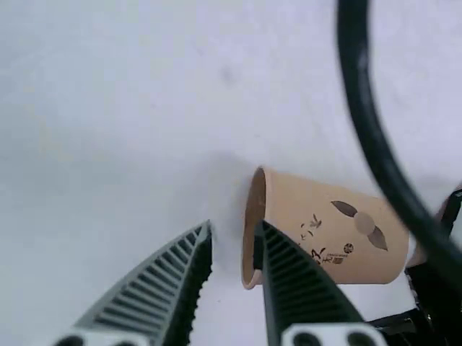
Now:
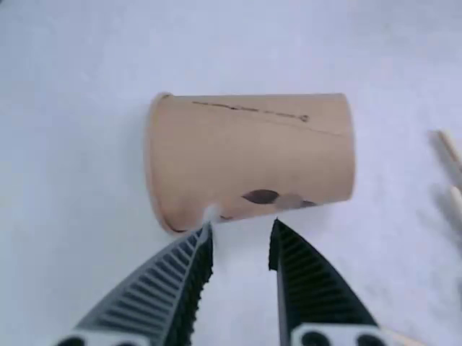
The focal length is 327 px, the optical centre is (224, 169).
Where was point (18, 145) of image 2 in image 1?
out of view
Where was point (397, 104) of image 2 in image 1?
out of view
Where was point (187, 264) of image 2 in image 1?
on the gripper
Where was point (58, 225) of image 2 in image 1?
out of view
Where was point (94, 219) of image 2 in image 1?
out of view
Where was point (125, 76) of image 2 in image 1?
out of view
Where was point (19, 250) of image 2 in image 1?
out of view
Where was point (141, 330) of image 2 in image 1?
on the gripper
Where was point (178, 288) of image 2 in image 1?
on the gripper
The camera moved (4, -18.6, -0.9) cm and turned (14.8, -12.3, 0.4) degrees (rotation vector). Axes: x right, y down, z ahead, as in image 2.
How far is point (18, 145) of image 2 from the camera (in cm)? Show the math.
In image 1: out of view, so can't triangulate
Depth by eye ≈ 21.2 cm
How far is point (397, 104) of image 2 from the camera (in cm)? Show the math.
In image 1: out of view, so can't triangulate
Depth by eye ≈ 15.5 cm
